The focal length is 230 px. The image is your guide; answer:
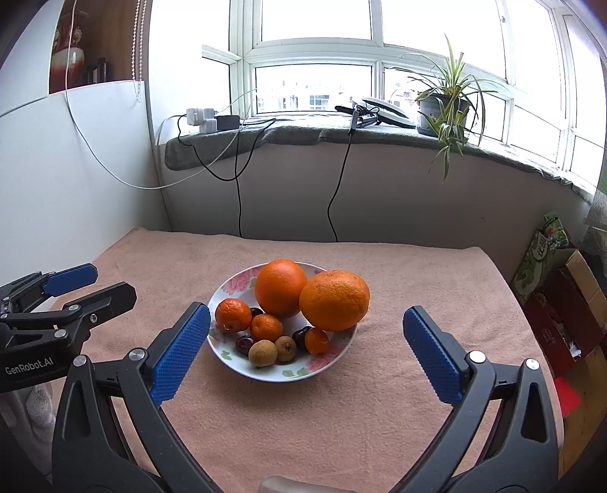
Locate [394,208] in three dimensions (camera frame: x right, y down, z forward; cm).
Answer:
(21.0, -7.4, 51.6)

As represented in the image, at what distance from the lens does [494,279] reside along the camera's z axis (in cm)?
30.7

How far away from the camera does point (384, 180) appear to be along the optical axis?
0.488 m

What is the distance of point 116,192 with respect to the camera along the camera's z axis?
0.416 metres

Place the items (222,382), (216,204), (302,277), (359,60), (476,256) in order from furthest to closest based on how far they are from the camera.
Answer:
(359,60) > (216,204) > (476,256) > (302,277) > (222,382)

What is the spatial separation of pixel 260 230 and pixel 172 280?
0.282 m

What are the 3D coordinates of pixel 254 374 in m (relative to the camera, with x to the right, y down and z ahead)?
(-0.047, 0.126, 0.188)

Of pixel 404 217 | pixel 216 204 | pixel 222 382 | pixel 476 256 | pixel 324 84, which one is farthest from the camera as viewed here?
pixel 324 84

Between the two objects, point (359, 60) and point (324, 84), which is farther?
point (324, 84)

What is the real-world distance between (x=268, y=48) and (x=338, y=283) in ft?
4.141

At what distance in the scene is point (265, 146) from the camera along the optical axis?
1.583 ft

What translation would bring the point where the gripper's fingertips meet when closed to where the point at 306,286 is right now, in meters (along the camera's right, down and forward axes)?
(0.000, 0.011, 0.104)

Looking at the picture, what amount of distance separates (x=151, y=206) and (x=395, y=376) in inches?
26.75

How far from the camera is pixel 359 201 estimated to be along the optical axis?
518mm

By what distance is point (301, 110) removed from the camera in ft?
3.768

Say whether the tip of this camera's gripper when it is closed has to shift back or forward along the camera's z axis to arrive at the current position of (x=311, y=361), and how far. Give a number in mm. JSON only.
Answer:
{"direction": "forward", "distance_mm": 81}

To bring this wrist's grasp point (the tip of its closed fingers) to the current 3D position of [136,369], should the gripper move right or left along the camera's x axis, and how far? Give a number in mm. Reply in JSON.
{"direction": "left", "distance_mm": 57}

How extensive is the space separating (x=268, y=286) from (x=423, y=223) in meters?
0.441

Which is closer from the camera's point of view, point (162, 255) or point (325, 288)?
point (325, 288)

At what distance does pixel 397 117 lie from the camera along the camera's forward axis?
2.063ft

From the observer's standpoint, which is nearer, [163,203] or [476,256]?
[476,256]

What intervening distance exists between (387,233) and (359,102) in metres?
0.454

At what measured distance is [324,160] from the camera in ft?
1.588

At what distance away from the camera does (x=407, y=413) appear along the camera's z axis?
0.163m

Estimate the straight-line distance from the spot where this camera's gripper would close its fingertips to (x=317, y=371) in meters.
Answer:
0.105

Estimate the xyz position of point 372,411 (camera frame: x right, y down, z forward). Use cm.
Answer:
(6.4, 16.4, 17.2)

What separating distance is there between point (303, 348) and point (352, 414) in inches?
3.49
